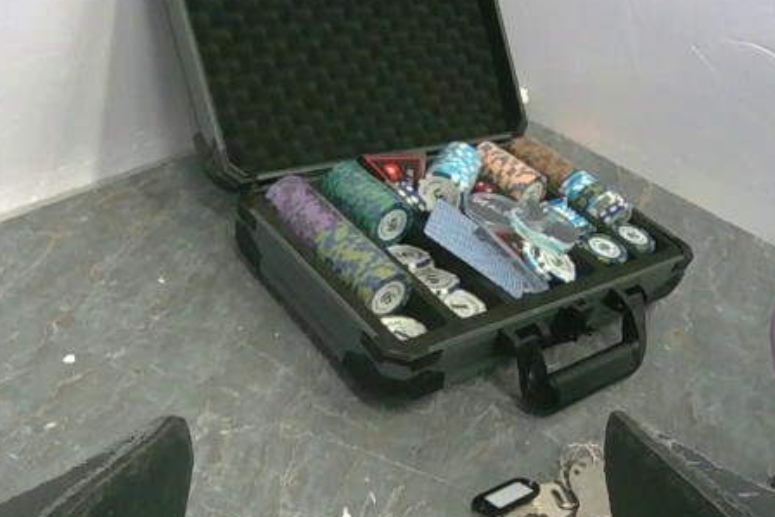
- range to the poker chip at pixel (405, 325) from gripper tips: 0.359 meters
